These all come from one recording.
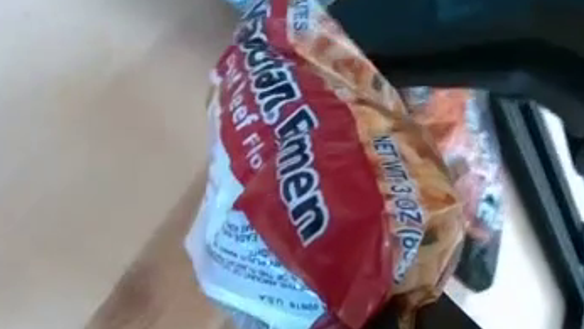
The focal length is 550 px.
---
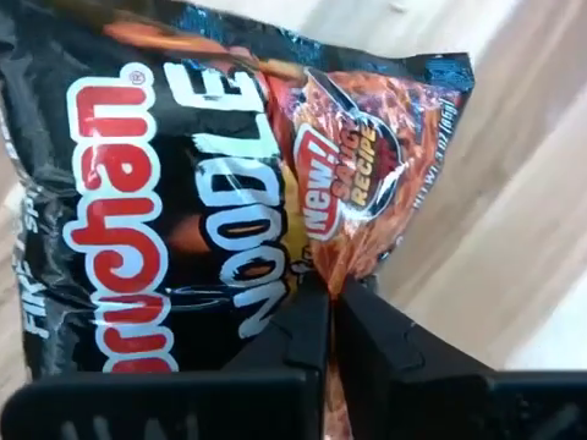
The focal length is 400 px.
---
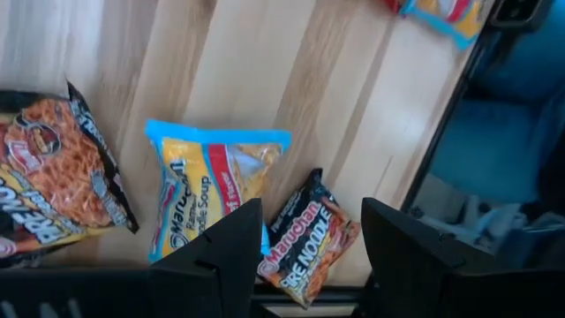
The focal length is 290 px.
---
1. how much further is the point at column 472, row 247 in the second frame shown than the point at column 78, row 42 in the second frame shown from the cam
4.6 cm farther.
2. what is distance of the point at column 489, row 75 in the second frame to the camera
Estimated at 12.1 cm.
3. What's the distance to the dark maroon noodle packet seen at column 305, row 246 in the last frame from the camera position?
Depth: 31.1 cm.
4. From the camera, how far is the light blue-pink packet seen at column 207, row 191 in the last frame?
About 24.9 cm.
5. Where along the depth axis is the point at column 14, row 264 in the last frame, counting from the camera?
Somewhere near 22.1 cm.
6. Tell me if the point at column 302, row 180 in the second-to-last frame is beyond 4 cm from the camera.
Yes.
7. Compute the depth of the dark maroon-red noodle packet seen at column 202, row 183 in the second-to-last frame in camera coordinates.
Around 8.5 cm.
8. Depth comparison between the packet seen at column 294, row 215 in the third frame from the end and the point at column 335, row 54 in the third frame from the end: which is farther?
The point at column 335, row 54 in the third frame from the end, by depth.
